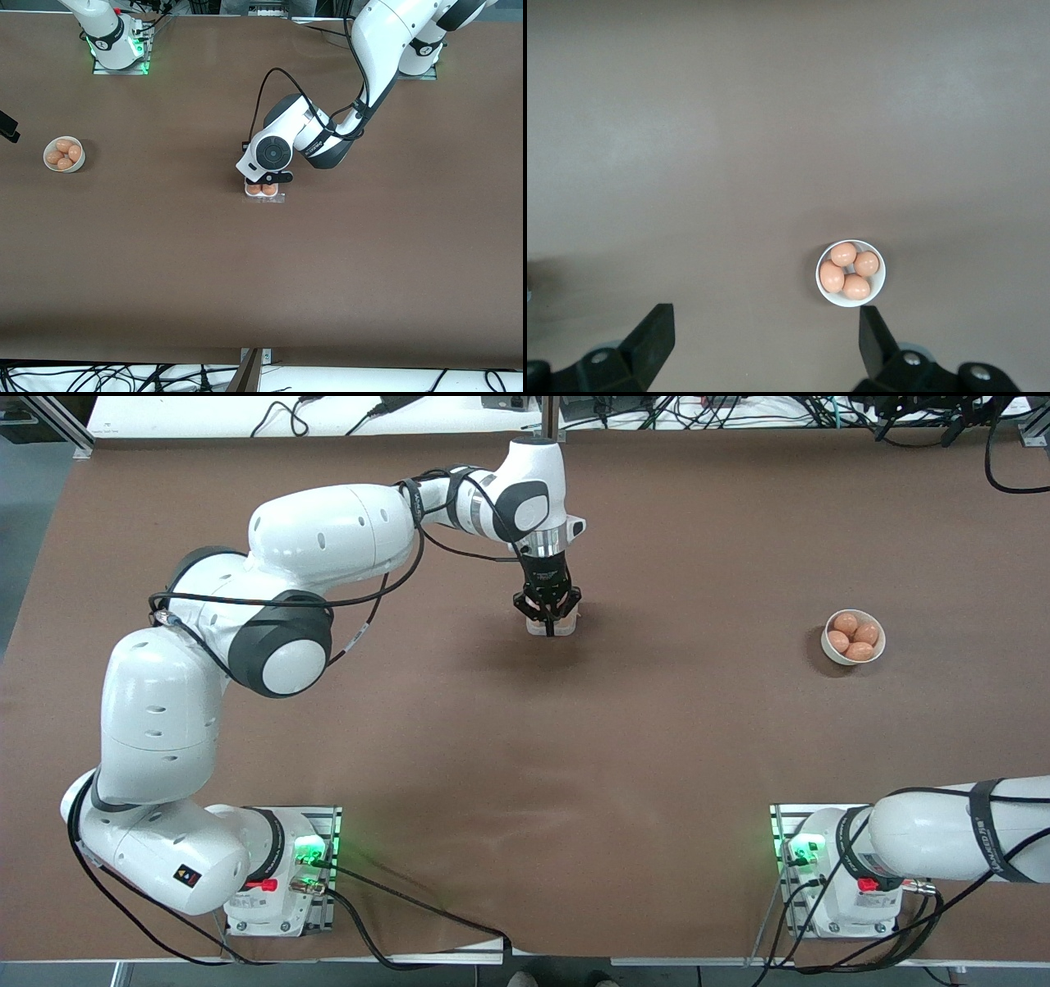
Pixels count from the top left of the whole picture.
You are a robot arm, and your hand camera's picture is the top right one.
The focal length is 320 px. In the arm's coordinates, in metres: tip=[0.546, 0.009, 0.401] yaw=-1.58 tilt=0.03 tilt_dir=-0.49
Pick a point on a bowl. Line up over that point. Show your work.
Bowl: pixel (851, 271)
Spot straight below the gripper: (779, 210)
Error right in the image ~ 0.127 m
Error up in the image ~ -0.109 m
Image right, in the arm's axes = (cos(yaw), sin(yaw)) = (cos(-1.58), sin(-1.58)) = (-0.009, -1.000)
Image up, in the arm's axes = (-sin(yaw), cos(yaw)) = (1.000, -0.009)
Move = error right * image right + error up * image up = 0.127 * (-0.009, -1.000) + (-0.109) * (1.000, -0.009) = (-0.110, -0.126) m
Target = tip + move = (0.546, 0.009) + (-0.110, -0.126) = (0.436, -0.117) m
Length of the move = sqrt((-0.110)**2 + (-0.126)**2) = 0.167 m
Lined up before the move (within 0.02 m)? 0.167 >= 0.02, so no
